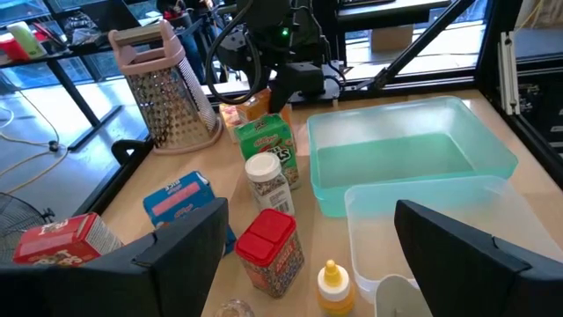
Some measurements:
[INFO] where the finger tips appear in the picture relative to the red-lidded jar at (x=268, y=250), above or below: above
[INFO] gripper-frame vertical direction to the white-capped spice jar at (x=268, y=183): down
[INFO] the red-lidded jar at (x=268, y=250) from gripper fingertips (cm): 20
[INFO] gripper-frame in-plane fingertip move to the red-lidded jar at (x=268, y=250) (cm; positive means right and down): -3, 13
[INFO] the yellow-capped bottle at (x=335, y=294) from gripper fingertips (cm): 16
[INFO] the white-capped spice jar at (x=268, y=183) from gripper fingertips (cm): 26
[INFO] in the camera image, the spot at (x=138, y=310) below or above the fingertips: below
